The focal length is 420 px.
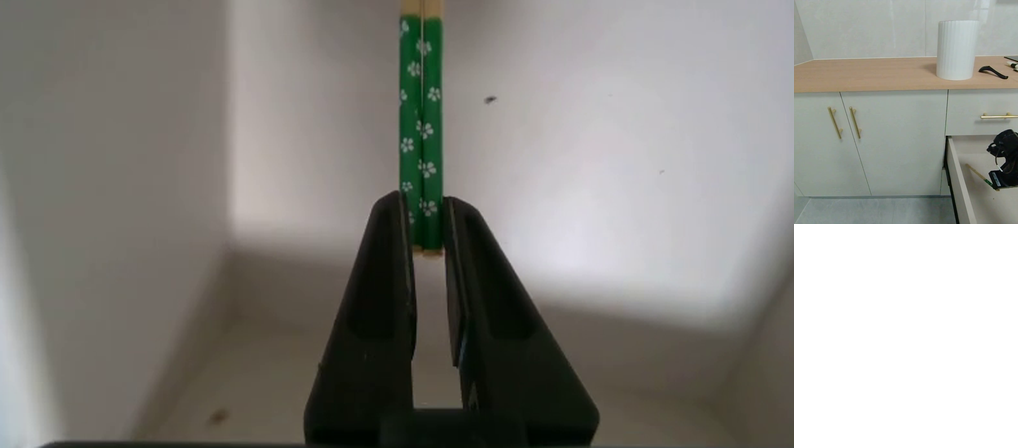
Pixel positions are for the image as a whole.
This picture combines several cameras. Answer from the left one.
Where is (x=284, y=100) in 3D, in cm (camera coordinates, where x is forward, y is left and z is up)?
(23.5, 6.4, 7.0)

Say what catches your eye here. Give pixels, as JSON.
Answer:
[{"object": "chopsticks", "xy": [418, 106]}]

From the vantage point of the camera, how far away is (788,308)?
234mm

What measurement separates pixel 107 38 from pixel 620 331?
314 millimetres

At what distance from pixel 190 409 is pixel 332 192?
0.458ft

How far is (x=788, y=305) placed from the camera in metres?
0.235

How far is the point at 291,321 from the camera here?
0.285 meters

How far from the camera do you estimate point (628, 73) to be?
0.221 m

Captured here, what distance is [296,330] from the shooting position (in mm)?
281

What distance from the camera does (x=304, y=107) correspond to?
0.779 feet

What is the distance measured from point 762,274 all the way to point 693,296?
0.037 m

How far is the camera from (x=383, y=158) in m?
0.248

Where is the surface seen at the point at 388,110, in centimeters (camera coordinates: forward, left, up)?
(23.6, 0.5, 6.4)

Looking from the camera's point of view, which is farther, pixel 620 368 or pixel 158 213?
pixel 620 368

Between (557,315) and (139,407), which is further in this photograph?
(557,315)

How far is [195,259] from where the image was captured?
0.227 m

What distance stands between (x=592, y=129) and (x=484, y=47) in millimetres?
76
